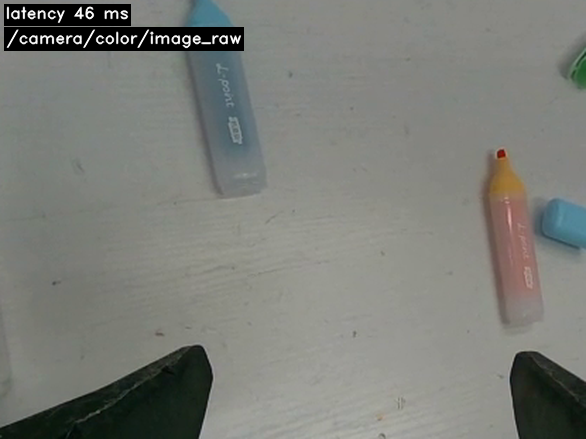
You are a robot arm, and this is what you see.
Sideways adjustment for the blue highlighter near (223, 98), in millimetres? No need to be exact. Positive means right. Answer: -67
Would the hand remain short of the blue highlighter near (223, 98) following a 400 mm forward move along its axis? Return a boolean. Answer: False
